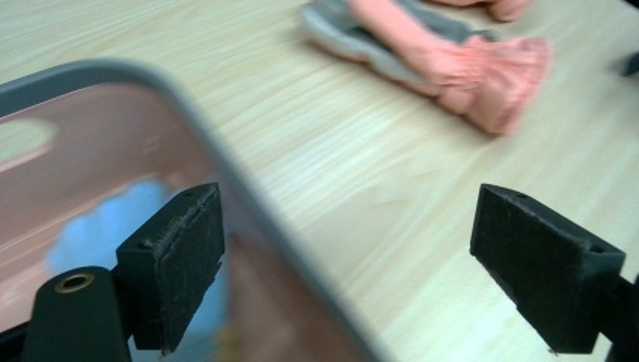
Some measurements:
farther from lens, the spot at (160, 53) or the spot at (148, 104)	spot at (160, 53)
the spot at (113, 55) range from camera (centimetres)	26.4
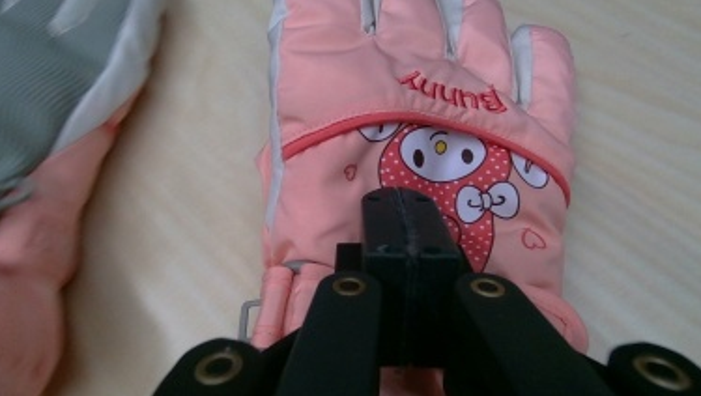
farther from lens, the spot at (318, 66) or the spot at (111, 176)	spot at (111, 176)
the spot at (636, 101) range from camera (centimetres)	15.9
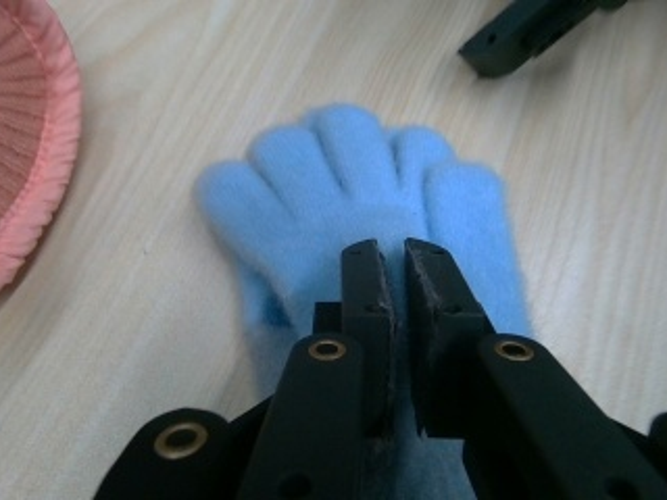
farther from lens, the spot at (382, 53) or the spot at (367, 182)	spot at (382, 53)
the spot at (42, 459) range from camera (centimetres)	11.7
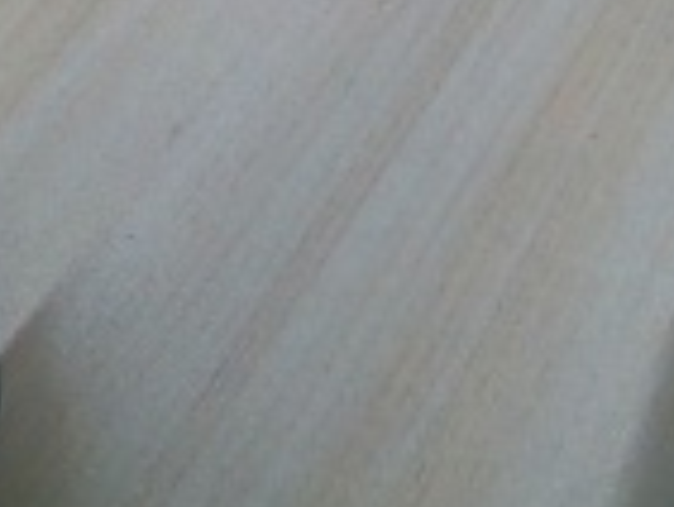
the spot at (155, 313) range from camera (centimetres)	10.9
